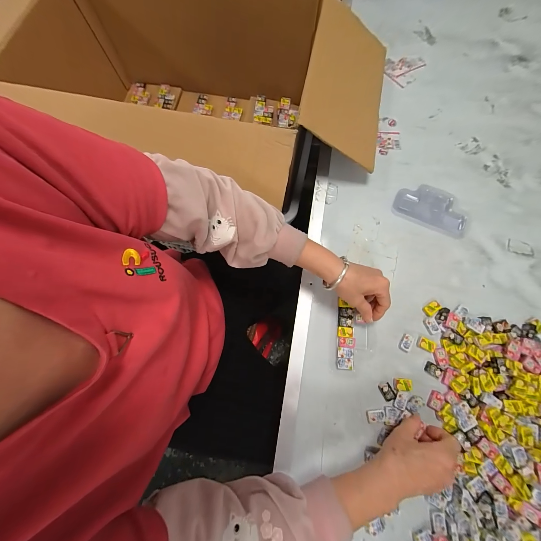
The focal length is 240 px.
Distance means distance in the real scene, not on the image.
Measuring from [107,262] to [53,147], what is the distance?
0.288 feet

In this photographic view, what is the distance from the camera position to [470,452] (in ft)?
1.12

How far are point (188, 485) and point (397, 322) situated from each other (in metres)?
0.38

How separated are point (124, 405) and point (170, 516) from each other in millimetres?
129

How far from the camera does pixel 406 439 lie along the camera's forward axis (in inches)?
12.32

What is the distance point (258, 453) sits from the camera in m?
0.45

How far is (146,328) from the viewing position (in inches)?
9.43

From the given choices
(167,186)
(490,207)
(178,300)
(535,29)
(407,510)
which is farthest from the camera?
(535,29)

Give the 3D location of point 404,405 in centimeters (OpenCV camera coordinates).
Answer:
(21.2, 21.3, 37.2)

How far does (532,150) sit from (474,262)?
29.4cm

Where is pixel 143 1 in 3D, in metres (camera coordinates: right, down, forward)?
(-0.279, -0.595, 0.521)

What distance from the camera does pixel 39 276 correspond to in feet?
0.52

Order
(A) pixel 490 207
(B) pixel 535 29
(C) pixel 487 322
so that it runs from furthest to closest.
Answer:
1. (B) pixel 535 29
2. (A) pixel 490 207
3. (C) pixel 487 322

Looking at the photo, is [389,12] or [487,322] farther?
[389,12]

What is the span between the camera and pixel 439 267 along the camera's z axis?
0.43m

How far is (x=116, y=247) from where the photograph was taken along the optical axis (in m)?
0.21

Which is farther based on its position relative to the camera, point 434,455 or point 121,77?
point 121,77

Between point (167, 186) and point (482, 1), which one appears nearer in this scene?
point (167, 186)

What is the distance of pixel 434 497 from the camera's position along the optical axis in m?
0.34

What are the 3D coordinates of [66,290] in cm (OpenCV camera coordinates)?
(-14.9, 1.5, 17.2)

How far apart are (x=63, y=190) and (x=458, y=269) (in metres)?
0.55

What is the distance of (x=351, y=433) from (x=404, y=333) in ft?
0.60

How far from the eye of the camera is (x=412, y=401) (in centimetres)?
36.9
